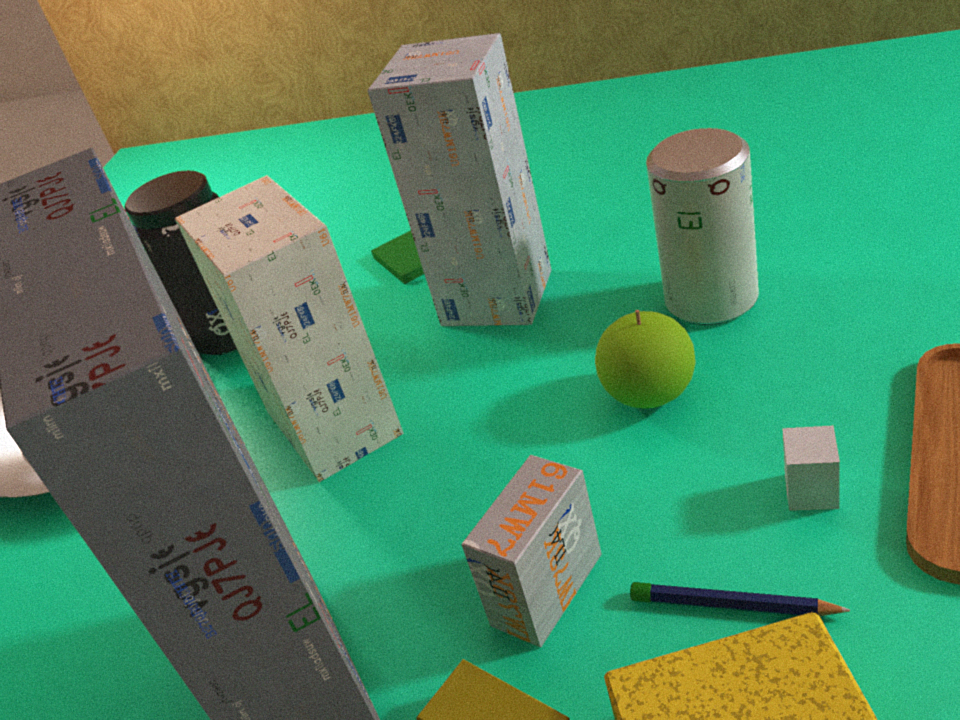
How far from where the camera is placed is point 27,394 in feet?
0.911

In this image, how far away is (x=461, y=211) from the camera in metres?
0.688

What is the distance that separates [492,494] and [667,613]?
141mm

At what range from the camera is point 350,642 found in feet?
1.796

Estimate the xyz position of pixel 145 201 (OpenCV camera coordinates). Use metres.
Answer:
(-0.250, -0.118, 0.735)

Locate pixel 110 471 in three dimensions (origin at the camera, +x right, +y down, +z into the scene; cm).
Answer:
(-10.8, 3.3, 28.8)

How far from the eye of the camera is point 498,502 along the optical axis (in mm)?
508

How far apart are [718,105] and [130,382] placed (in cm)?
78.6

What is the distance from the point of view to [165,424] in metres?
0.289

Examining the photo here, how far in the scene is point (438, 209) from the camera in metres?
0.692

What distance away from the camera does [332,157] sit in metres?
1.052

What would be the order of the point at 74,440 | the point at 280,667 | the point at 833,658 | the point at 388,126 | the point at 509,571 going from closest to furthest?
1. the point at 74,440
2. the point at 280,667
3. the point at 833,658
4. the point at 509,571
5. the point at 388,126

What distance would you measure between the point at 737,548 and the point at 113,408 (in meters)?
0.367

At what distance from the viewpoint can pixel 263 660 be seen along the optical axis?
35.3 cm

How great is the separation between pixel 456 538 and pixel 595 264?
28.6 cm

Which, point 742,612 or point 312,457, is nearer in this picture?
point 742,612

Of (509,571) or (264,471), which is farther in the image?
(264,471)
